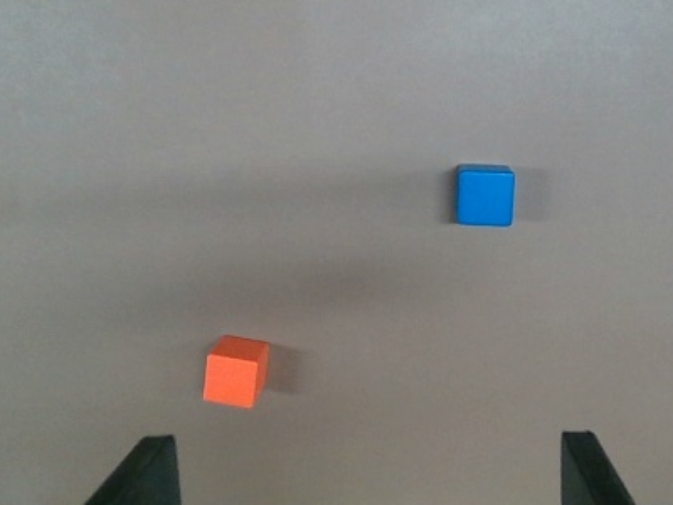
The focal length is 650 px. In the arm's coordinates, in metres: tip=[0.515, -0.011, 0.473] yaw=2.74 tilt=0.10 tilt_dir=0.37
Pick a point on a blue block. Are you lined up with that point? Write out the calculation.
Blue block: pixel (485, 186)
Where the gripper would land: (431, 177)
Error right in the image: about 0.050 m
Error up in the image: about -0.002 m
Image right, in the arm's axes = (cos(yaw), sin(yaw)) = (cos(2.74), sin(2.74)) = (-0.920, 0.391)
Image up, in the arm's axes = (-sin(yaw), cos(yaw)) = (-0.391, -0.920)
Move = error right * image right + error up * image up = 0.050 * (-0.920, 0.391) + (-0.002) * (-0.391, -0.920) = (-0.045, 0.021) m
Target = tip + move = (0.515, -0.011) + (-0.045, 0.021) = (0.470, 0.010) m
Distance to move = sqrt((-0.045)^2 + 0.021^2) = 0.050 m
Lined up (within 0.02 m)? 0.050 >= 0.02, so no
